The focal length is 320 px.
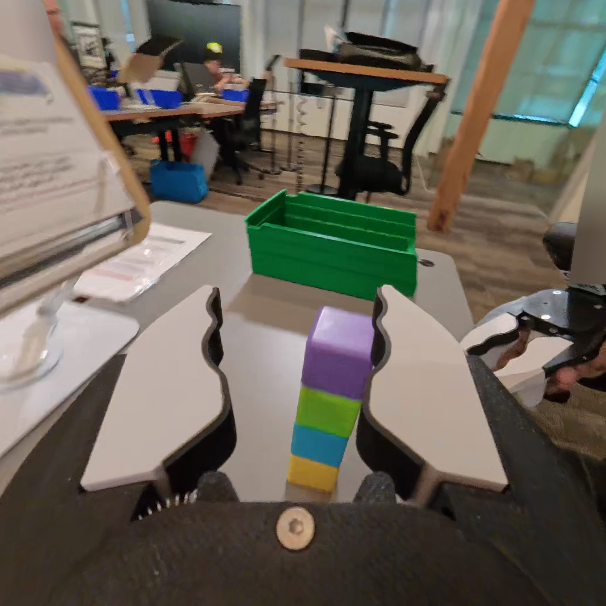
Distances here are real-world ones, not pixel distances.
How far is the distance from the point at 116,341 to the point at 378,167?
2181 millimetres

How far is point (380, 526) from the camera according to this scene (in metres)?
0.049

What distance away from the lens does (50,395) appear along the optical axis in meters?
0.325

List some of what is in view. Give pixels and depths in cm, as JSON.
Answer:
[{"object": "green bin", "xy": [332, 257], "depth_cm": 51.2}, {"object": "grey table", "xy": [262, 343], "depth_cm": 42.8}, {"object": "paper sheet", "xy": [152, 257], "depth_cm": 59.3}]

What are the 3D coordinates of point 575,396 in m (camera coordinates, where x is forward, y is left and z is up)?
(1.400, -1.207, -0.417)

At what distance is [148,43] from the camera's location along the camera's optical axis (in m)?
2.055

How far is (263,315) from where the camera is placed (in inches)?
18.93

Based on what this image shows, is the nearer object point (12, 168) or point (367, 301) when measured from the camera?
point (12, 168)

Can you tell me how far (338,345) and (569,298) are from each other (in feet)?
0.957

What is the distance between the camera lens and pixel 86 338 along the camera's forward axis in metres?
0.398

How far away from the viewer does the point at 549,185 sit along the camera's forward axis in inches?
187.94

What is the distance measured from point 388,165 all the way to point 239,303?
7.037ft

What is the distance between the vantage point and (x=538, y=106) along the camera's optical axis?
190.69 inches

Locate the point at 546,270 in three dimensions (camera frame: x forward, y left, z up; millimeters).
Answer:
(2485, -1893, 250)

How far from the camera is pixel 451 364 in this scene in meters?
0.087

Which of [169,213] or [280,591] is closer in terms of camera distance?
[280,591]

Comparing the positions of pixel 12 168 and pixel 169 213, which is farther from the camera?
pixel 169 213

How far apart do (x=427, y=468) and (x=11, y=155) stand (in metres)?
0.362
